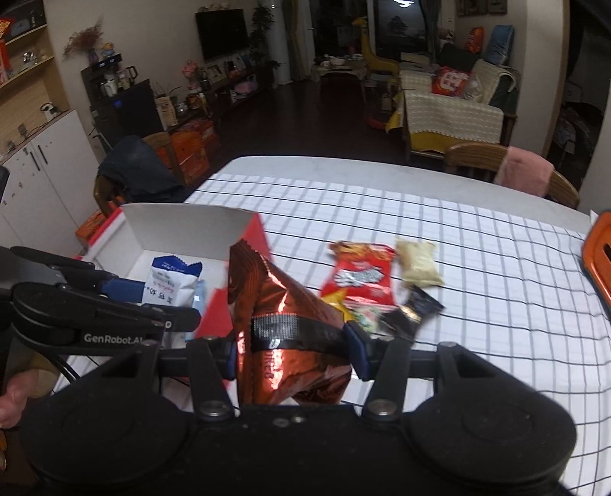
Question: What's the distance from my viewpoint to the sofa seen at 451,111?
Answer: The camera is 1499 mm from the sofa seen at 451,111.

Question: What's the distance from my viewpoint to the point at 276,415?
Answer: The camera is 56 mm from the point at 276,415.

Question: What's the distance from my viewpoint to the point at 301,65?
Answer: The camera is 3932 mm from the point at 301,65.

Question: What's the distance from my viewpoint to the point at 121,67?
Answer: The camera is 1720 mm from the point at 121,67.

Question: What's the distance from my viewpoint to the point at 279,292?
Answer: The camera is 117 mm from the point at 279,292.

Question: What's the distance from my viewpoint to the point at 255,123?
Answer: The camera is 2847 mm from the point at 255,123.

